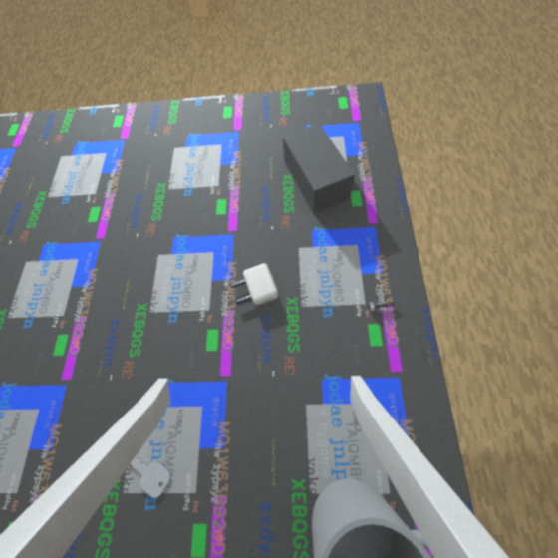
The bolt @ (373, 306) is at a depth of 30.2cm.
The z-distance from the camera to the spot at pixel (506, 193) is 133.1cm.
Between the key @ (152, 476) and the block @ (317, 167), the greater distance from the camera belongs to the block.
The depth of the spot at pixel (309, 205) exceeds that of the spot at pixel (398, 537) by 13.8cm.
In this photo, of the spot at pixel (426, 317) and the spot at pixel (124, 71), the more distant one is the spot at pixel (124, 71).
